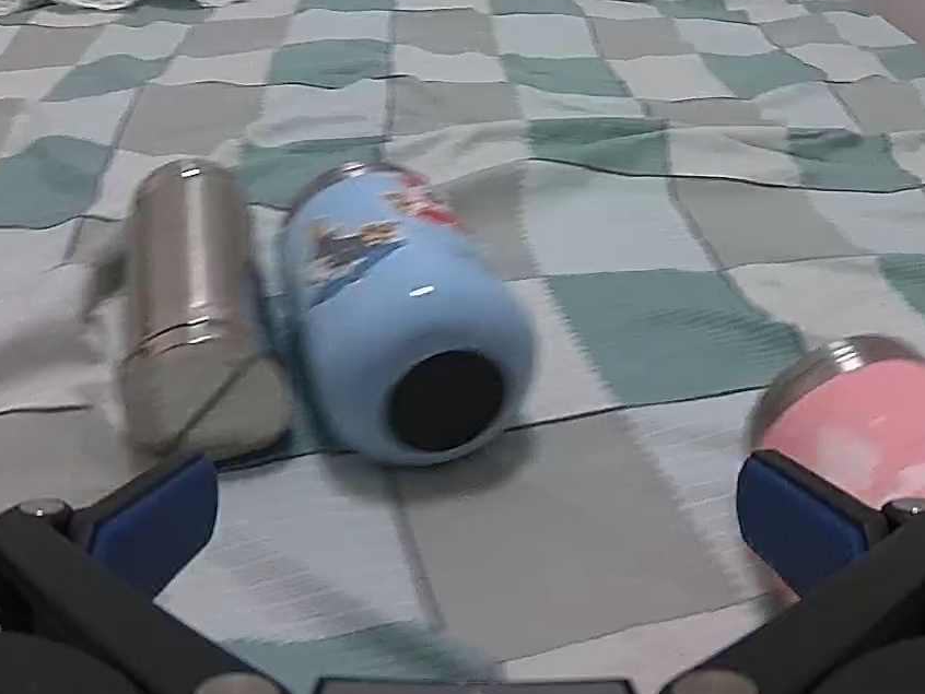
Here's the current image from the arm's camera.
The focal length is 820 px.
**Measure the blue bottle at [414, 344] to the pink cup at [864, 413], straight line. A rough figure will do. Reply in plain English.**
Approximately 145 mm.

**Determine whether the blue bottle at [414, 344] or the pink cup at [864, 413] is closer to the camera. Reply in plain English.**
The pink cup is the nearer one.

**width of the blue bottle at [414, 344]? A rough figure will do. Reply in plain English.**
Just about 77 mm.

